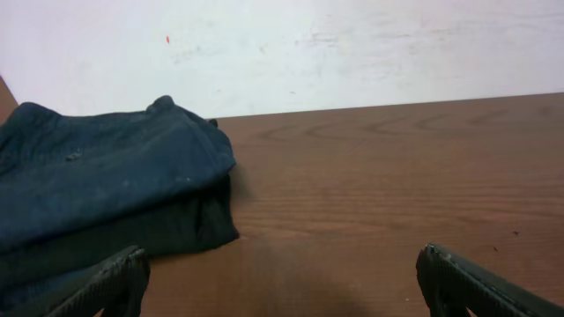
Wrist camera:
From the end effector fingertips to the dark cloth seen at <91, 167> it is 261 mm.
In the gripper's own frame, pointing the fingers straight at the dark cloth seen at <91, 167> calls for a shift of 187 mm left and 57 mm down.
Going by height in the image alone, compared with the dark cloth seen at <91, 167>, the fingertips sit lower.
